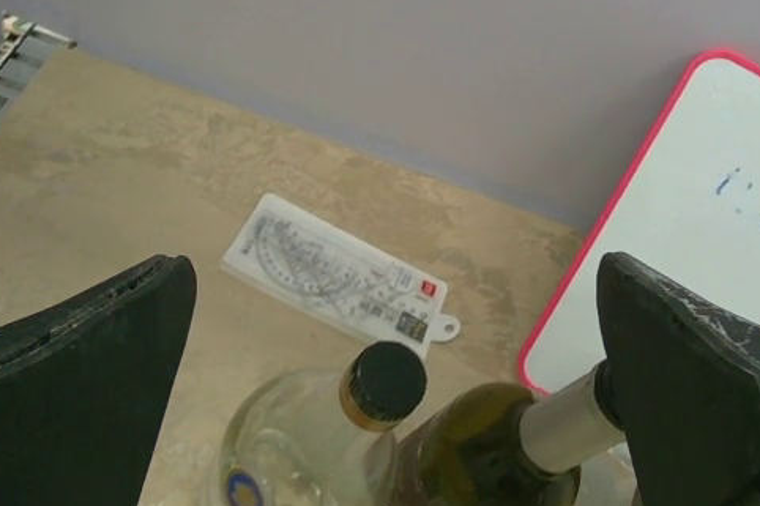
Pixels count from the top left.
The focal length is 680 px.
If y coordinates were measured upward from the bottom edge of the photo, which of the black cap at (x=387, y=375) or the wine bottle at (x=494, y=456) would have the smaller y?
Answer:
The wine bottle
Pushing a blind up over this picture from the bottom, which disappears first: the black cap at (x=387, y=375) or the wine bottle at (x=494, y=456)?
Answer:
The wine bottle
